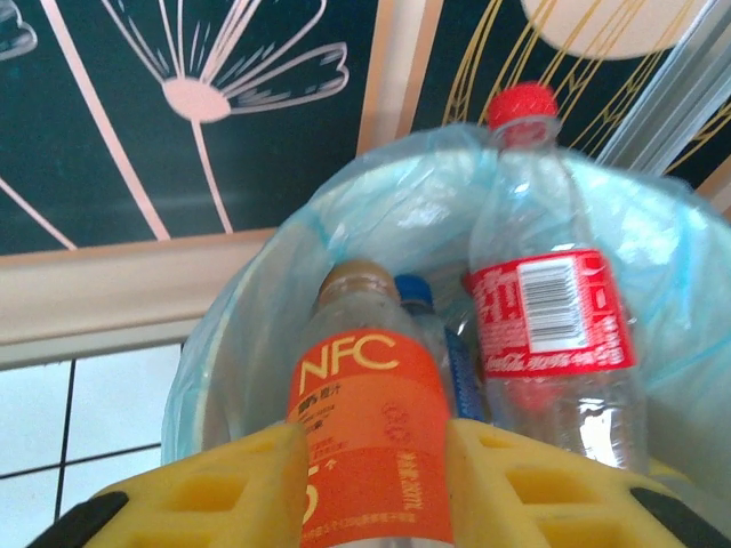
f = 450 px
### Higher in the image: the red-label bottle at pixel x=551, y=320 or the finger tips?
the red-label bottle at pixel x=551, y=320

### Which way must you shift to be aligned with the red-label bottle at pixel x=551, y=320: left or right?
right

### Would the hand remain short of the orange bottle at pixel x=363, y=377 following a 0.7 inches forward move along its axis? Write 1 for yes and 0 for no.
1

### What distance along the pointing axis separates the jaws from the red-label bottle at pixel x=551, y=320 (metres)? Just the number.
0.075

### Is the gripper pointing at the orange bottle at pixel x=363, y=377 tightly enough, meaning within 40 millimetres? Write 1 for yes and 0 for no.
1

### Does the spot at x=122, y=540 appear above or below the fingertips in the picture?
below

